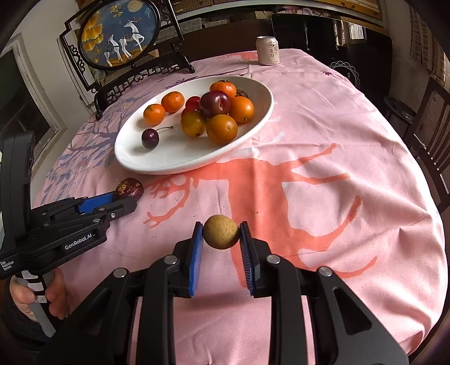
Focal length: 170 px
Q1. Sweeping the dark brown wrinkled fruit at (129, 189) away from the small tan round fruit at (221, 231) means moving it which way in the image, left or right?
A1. Left

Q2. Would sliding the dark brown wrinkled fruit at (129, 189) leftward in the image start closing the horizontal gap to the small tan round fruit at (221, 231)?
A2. No

